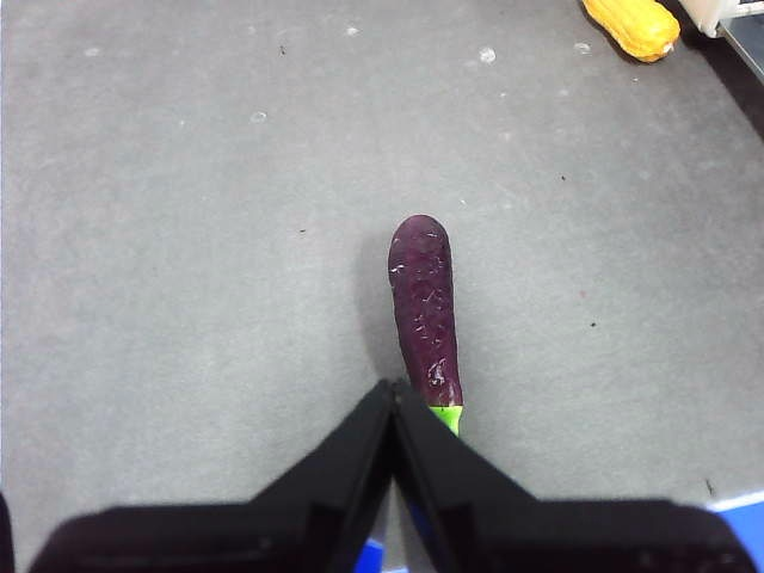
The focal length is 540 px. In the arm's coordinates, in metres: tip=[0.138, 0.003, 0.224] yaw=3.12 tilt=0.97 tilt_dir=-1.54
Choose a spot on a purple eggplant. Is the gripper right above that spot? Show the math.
Purple eggplant: at (425, 305)
Where the gripper would land: (426, 565)
Gap right in the picture ~ 0.007 m
Gap up in the picture ~ 0.138 m
Picture right, in the arm's axes = (cos(yaw), sin(yaw)) = (cos(3.12), sin(3.12)) = (-1.000, 0.022)
Picture up, in the arm's axes = (-sin(yaw), cos(yaw)) = (-0.022, -1.000)
Move = gap right * picture right + gap up * picture up = 0.007 * (-1.000, 0.022) + 0.138 * (-0.022, -1.000) = (-0.010, -0.138) m
Goal = tip + move = (0.138, 0.003) + (-0.010, -0.138) = (0.128, -0.135) m
Distance to move = sqrt((-0.010)**2 + (-0.138)**2) = 0.138 m
Lined up (within 0.02 m)? 0.138 >= 0.02, so no
